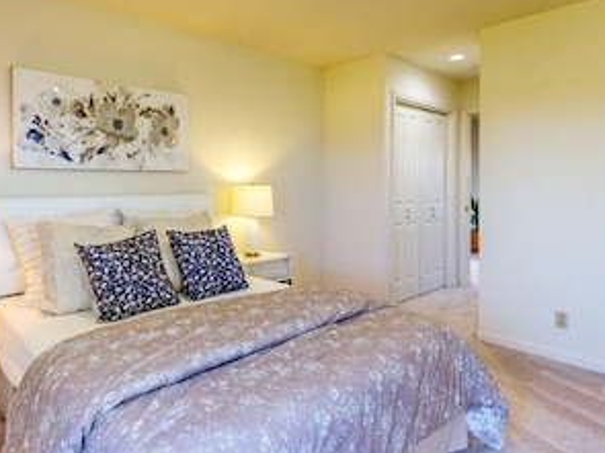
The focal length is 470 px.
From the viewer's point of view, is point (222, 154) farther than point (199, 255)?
Yes

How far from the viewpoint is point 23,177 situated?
2.70 meters

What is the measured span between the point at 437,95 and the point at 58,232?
4019mm

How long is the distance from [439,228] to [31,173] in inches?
160

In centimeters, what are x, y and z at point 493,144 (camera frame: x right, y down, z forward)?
(138, -62, 353)

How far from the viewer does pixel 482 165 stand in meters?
3.63

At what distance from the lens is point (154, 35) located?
3234 millimetres

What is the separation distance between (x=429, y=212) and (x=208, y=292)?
125 inches

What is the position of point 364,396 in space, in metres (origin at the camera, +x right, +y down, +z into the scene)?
(0.19, 0.55, 1.63)

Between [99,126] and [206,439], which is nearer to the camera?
[206,439]

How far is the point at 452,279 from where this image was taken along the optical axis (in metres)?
5.52

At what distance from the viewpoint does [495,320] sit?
370cm

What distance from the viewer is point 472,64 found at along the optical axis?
457cm

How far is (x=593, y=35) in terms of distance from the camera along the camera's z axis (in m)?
3.05

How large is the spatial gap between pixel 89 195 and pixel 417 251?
3245 millimetres

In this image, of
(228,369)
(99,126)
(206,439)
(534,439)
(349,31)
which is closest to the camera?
(206,439)

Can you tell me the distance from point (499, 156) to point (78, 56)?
9.80ft

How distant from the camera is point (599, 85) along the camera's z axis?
3063 mm

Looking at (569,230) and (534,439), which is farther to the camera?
(569,230)

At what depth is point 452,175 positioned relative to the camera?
17.6ft

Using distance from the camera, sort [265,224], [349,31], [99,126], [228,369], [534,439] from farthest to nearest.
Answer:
[265,224] → [349,31] → [99,126] → [534,439] → [228,369]

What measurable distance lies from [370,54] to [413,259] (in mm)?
2049

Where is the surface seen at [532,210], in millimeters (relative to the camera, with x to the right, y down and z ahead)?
(1576, -138, 3420)
